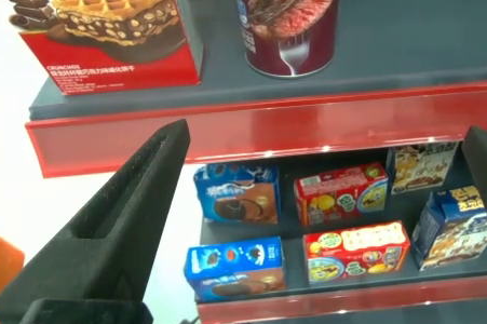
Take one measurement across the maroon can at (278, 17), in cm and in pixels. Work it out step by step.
True span: about 5.9 cm
Endpoints: (240, 17), (336, 17)
Apparent span = 336 - 240 = 96 px
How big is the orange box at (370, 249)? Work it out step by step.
True span: about 13.7 cm
Endpoints: (307, 259), (408, 244)
Apparent span = sqrt((408 - 307)^2 + (259 - 244)^2) = 102 px
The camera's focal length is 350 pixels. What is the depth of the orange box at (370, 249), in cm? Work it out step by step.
Distance from the camera = focal length * true span / apparent span = 350 * 13.7 / 102 = 47.0 cm
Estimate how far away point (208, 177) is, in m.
0.54
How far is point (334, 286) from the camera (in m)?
0.50
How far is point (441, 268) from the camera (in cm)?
51.4
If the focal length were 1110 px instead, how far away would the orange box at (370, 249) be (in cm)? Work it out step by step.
Distance from the camera = focal length * true span / apparent span = 1110 * 13.7 / 102 = 149.1 cm
